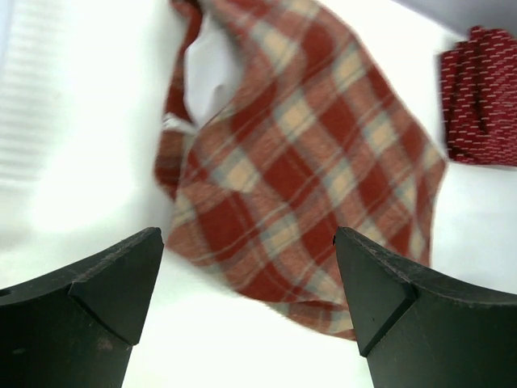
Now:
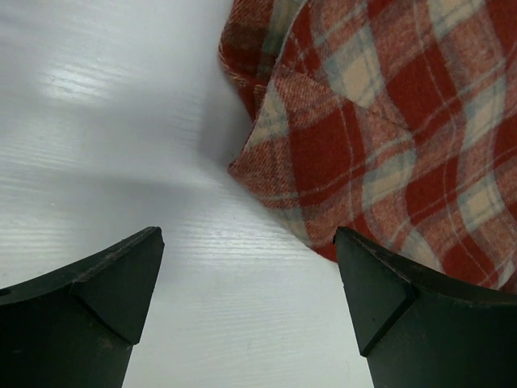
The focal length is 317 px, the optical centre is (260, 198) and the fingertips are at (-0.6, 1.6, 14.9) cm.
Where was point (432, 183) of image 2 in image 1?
[322, 232]
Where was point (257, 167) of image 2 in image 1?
[181, 240]
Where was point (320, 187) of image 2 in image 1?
[227, 247]
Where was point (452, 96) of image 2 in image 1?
[312, 175]
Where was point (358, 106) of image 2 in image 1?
[242, 193]
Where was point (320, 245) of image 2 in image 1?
[241, 288]
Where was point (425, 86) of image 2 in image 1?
[290, 172]
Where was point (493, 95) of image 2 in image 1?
[342, 169]
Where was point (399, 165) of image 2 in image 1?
[284, 224]
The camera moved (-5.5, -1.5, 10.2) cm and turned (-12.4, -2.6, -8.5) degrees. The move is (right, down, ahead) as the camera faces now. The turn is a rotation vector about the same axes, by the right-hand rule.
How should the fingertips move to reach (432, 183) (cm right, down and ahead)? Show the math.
Same point in image 1: (322, 232)
Lens distortion: small
Corrected for the turn = (322, 232) rotated by (12.4, 2.6, 8.5) degrees = (336, 173)
Disparity in x = 336 - 432 = -96 px
Pixels from centre = 336 - 260 = 76 px
Depth = (focal length · move right - pixels from centre · move ahead) / disparity = (317 · (-5.5) - 76 · 10.2) / (-96) = (-1743.5 - 775.2) / (-96) = -2518.7 / (-96) = 26.2 cm
Right of the camera = (x - centre x) · depth / focal length = (432 - 260) · 26.2 / 317 = 14.2 cm
Down from the camera = (y - centre y) · depth / focal length = (183 - 198) · 26.2 / 317 = -1.2 cm
From the fingertips = (right, down, depth) - fingertips = (14.2, -1.2, 26.2) - (-0.6, 1.6, 14.9) = (14.8, -2.8, 11.3) cm
Between the fingers? no
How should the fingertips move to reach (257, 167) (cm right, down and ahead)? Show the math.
Same point in image 1: (181, 240)
Lens distortion: small
Corrected for the turn = (181, 240) rotated by (12.4, 2.6, 8.5) degrees = (196, 160)
Disparity in x = 196 - 257 = -61 px
Pixels from centre = 196 - 260 = -64 px
Depth = (focal length · move right - pixels from centre · move ahead) / disparity = (317 · (-5.5) - (-64) · 10.2) / (-61) = (-1743.5 - (-652.8)) / (-61) = -1090.7 / (-61) = 17.9 cm
Right of the camera = (x - centre x) · depth / focal length = (257 - 260) · 17.9 / 317 = -0.2 cm
Down from the camera = (y - centre y) · depth / focal length = (167 - 198) · 17.9 / 317 = -1.8 cm
From the fingertips = (right, down, depth) - fingertips = (-0.2, -1.8, 17.9) - (-0.6, 1.6, 14.9) = (0.4, -3.4, 3.0) cm
Between the fingers? no
